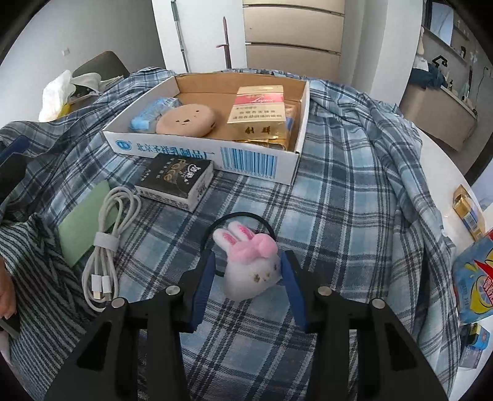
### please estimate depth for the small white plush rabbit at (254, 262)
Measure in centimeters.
Maybe 10.6 centimeters.

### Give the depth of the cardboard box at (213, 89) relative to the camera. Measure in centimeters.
Roughly 28.1 centimeters from the viewpoint.

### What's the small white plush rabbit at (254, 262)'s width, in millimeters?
Roughly 31 millimeters.

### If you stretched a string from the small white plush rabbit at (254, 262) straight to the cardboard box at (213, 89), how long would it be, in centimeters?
It's about 29.8 centimeters.

